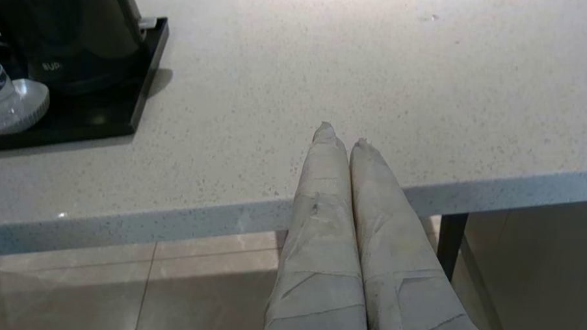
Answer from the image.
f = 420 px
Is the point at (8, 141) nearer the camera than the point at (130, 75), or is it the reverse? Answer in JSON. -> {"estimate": "point at (8, 141)"}
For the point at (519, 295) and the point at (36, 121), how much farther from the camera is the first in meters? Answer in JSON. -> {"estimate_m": 0.437}
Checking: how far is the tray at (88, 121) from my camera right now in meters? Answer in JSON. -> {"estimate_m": 0.420}
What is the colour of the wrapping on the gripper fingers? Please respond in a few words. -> Greyish white
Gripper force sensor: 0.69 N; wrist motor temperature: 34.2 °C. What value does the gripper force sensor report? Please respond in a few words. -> 0.69 N
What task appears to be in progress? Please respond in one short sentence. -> The gripper is positioned at the edge of the countertop with nothing visibly held, and the specific task is not clear.
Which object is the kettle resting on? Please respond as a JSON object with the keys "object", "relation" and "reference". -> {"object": "kettle", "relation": "on", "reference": "tray"}
